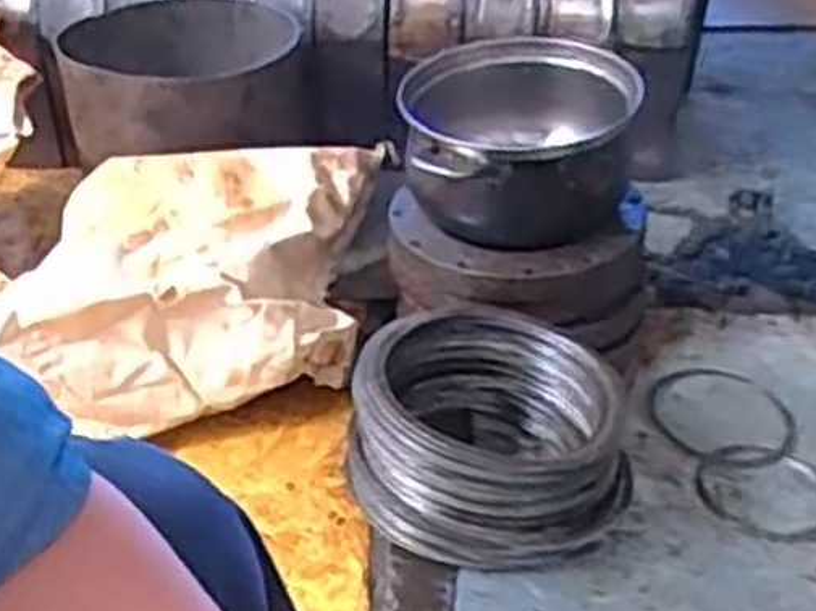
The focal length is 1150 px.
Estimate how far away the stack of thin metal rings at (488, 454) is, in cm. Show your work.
Edge pixels: (346, 455), (627, 457)
Real span ≈ 24.8 cm
Span in pixels = √((627 − 346)² + (457 − 455)²) = 281 px
Depth = focal length × real span / span in pixels = 1150 × 24.8 / 281 = 101.5 cm
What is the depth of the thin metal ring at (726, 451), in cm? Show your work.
Edge pixels: (644, 399), (797, 433)
Real span ≈ 14.9 cm
Span in pixels = √((797 − 644)² + (433 − 399)²) = 157 px
Depth = focal length × real span / span in pixels = 1150 × 14.9 / 157 = 109.1 cm
